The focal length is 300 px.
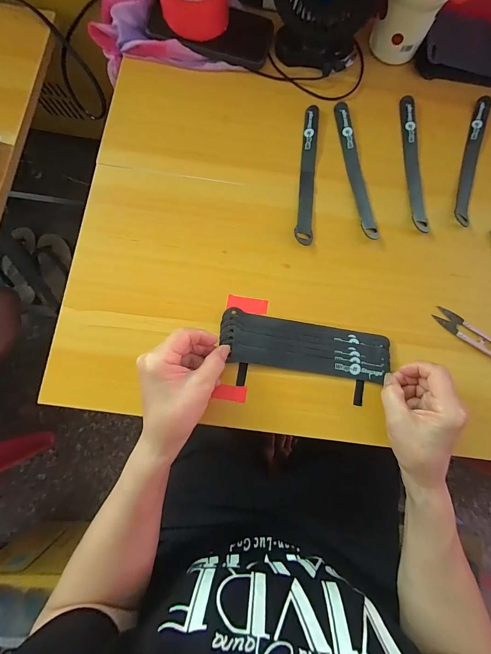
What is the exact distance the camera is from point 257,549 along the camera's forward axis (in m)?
0.394

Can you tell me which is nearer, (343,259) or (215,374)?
(215,374)

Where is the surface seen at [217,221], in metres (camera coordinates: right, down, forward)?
(-0.034, -0.138, 0.376)

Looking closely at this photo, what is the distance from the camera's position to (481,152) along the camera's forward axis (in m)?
0.359

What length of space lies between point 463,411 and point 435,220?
0.234 meters

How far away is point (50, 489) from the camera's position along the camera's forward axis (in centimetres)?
93.5

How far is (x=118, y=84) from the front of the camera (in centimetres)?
38.8

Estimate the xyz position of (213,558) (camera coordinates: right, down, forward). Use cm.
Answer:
(-3.5, 27.0, 39.2)

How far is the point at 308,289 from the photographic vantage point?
0.362 m

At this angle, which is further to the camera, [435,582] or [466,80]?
[466,80]

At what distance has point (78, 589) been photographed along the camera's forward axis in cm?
32.6

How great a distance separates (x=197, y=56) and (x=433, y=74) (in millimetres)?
328

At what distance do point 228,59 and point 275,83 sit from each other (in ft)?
0.240

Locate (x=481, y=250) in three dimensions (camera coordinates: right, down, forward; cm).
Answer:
(29.9, -9.8, 34.5)

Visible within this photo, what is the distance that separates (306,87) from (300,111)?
39mm

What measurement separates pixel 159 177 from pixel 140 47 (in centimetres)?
19.1

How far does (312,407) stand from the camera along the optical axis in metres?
0.357

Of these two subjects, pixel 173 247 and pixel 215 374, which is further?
pixel 173 247

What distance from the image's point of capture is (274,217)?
1.203 ft

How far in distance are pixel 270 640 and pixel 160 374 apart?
225mm

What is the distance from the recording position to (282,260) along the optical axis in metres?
0.365
